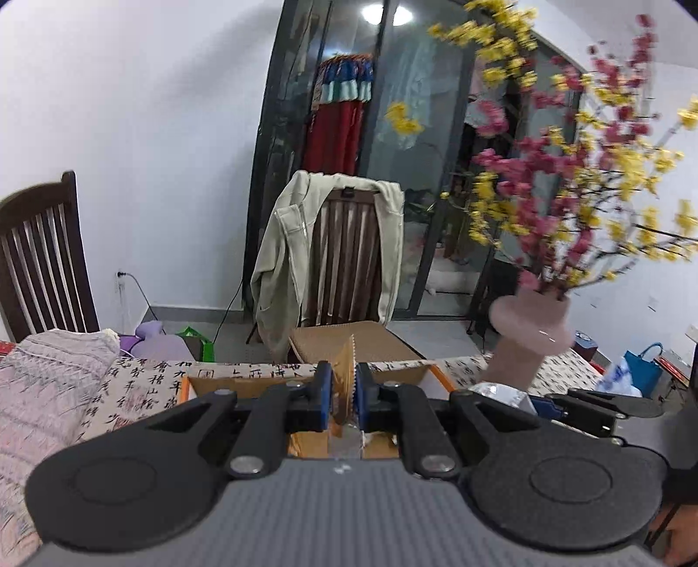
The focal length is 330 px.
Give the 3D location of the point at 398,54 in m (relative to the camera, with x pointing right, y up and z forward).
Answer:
(0.319, 1.358, 1.506)

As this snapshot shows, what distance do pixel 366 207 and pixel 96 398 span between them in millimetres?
1001

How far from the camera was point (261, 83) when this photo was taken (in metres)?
1.318

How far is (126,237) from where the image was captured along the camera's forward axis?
118.5 centimetres

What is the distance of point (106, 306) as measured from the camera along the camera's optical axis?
102.4 centimetres

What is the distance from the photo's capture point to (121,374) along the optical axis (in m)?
0.367

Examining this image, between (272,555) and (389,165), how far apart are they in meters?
2.197

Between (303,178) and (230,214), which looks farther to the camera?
(230,214)

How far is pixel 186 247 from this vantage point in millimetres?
1481

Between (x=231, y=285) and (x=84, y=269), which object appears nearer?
(x=84, y=269)

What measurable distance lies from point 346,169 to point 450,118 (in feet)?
3.340

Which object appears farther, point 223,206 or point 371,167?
point 371,167

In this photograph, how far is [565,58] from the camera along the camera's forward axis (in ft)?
5.211

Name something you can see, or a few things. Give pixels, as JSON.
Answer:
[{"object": "thin packet", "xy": [347, 375]}]

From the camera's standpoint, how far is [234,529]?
0.133 ft

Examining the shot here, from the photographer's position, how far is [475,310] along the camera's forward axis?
2.229 m

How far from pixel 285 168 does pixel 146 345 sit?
1117mm

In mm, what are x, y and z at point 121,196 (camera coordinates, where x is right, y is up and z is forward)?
(-913, 384, 1078)
